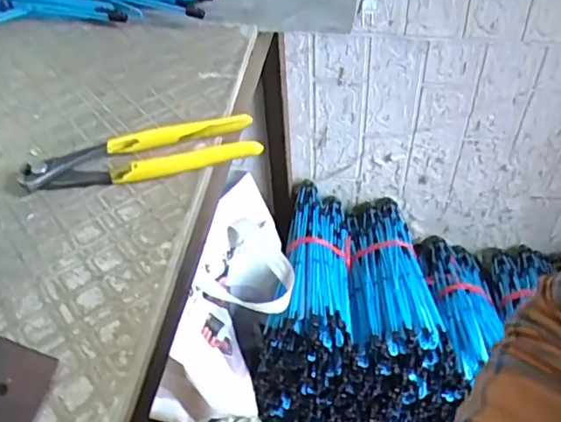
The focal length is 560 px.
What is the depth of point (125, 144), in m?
0.400
